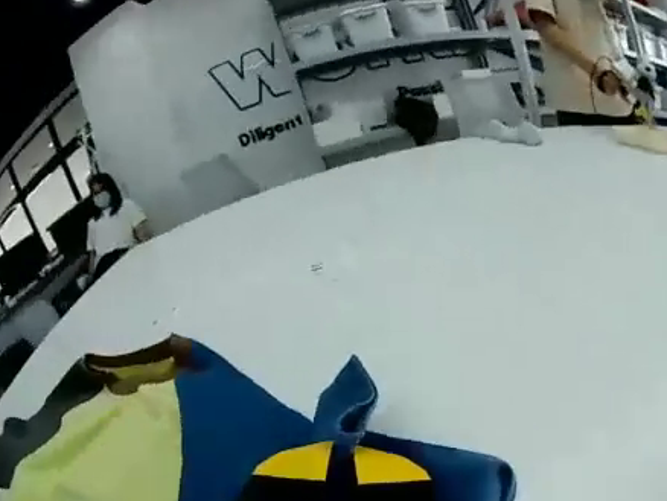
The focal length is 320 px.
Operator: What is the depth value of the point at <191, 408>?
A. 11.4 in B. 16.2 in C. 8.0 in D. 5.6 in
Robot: C.
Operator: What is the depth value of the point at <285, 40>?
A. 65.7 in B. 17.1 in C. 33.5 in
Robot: A.
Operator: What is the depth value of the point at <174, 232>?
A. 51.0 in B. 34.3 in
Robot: B.
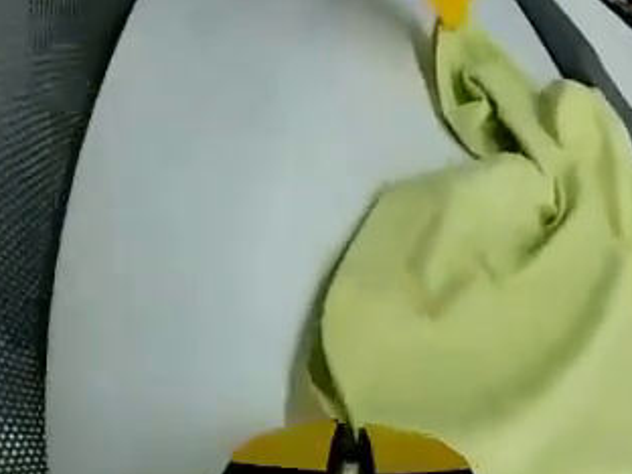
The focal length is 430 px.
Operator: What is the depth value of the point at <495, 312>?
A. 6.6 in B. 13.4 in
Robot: A.
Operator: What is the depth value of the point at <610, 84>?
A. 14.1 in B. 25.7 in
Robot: A.
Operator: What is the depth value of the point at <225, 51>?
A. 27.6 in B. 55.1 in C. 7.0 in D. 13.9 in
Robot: C.
